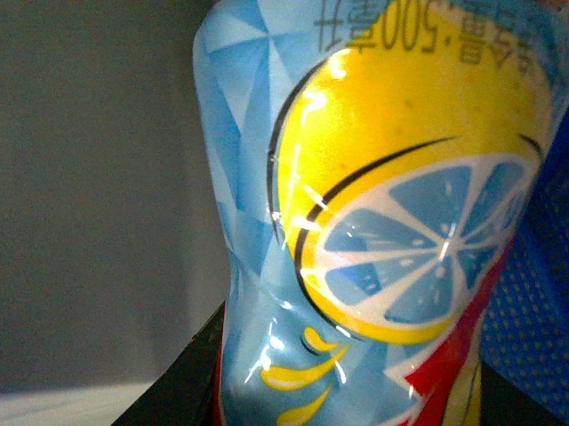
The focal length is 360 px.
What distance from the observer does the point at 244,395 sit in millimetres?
67

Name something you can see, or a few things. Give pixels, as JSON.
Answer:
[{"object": "drink", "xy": [372, 222]}]

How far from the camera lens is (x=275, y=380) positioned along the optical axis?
66mm

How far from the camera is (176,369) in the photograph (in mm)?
70

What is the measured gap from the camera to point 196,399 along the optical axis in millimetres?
65

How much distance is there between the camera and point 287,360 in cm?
6.6

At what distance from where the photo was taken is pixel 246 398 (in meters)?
0.067

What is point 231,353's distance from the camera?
0.071 m

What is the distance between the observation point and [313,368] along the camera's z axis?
6.6 centimetres
